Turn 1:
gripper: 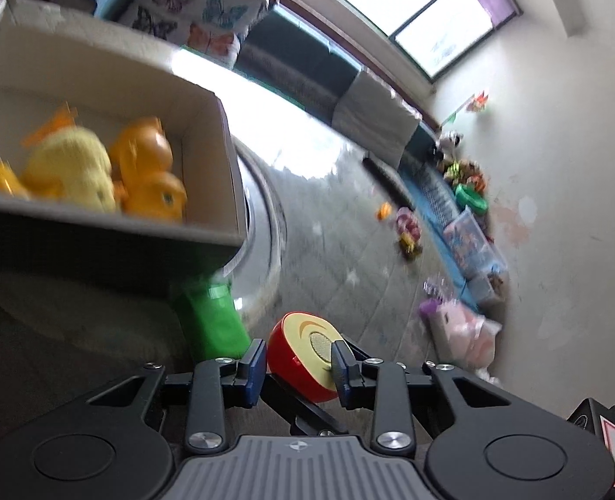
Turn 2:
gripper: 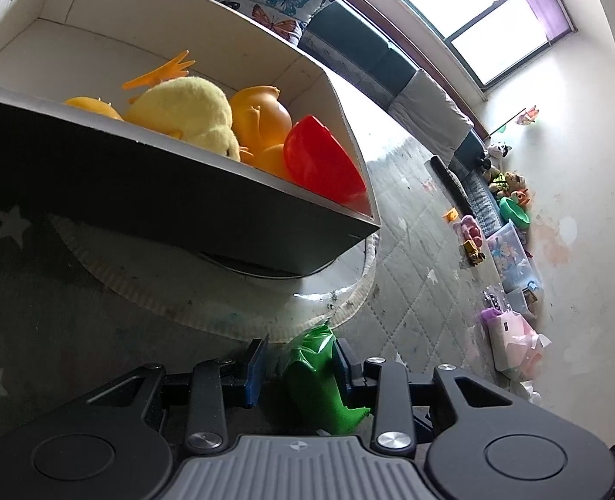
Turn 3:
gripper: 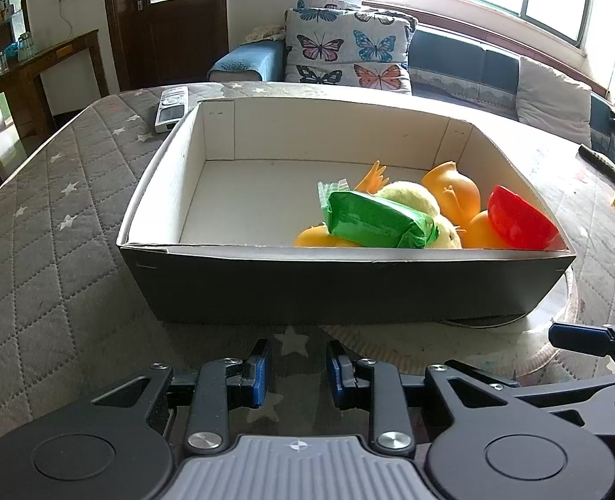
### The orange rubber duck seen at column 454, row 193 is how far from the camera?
Approximately 22.4 centimetres.

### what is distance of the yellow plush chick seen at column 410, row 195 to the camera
Approximately 20.0 centimetres.

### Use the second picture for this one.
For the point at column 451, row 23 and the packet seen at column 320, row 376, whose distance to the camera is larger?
The point at column 451, row 23.

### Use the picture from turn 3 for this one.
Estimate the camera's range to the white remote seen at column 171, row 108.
Approximately 40.7 centimetres.

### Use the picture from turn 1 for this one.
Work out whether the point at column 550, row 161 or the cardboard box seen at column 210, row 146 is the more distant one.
The point at column 550, row 161.

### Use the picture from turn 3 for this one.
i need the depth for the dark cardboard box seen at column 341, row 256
Approximately 14.6 centimetres.

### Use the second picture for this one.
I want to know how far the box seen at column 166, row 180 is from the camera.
Approximately 12.0 centimetres.

